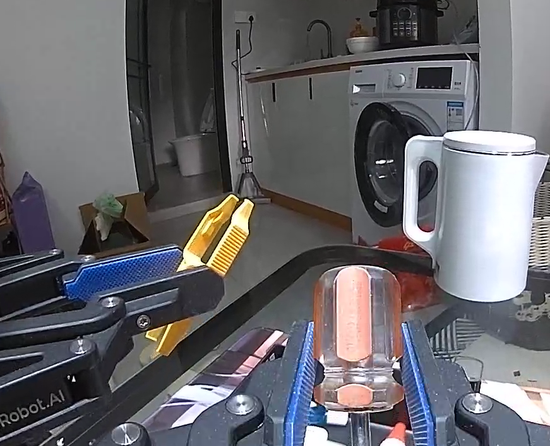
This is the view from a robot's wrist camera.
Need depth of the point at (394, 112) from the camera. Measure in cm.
122 centimeters
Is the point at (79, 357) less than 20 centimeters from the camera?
Yes
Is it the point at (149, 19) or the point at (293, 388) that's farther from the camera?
The point at (149, 19)
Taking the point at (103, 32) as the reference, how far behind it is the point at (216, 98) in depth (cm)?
102 centimeters
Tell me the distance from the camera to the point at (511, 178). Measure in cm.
41 centimeters
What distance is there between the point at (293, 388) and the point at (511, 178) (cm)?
44 centimeters
